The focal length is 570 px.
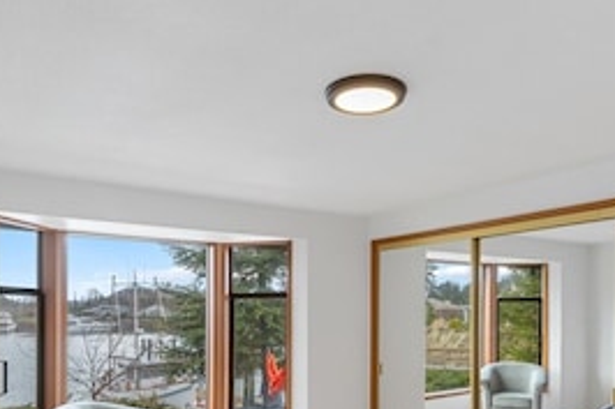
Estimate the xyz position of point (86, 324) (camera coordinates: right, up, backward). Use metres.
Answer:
(-1.79, -1.01, -4.53)

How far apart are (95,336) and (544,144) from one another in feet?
11.9

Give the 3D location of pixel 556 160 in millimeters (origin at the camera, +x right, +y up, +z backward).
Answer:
(1506, 227, -3484)

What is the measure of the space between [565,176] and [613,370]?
4.18ft

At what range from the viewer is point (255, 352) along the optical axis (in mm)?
5118

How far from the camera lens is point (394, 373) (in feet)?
16.9

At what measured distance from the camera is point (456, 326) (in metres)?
4.56

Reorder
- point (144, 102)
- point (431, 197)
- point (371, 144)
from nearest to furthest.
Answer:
point (144, 102) < point (371, 144) < point (431, 197)

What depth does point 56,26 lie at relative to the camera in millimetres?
1931

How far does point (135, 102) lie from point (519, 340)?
3.18m

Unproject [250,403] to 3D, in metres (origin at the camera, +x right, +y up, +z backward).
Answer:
(-0.52, -1.88, -5.03)

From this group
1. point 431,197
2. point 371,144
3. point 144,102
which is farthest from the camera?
point 431,197

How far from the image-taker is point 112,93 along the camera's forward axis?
8.06 ft

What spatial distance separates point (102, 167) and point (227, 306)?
6.47 ft

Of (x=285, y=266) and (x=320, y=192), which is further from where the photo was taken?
(x=285, y=266)

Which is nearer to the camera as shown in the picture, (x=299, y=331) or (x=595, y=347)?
(x=595, y=347)

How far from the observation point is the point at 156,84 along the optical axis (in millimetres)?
2358

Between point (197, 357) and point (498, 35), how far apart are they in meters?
3.99

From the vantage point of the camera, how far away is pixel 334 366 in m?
4.94

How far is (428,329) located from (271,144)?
261 cm

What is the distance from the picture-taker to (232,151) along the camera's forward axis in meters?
3.26

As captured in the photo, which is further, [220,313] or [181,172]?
[220,313]

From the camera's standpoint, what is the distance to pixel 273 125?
112 inches
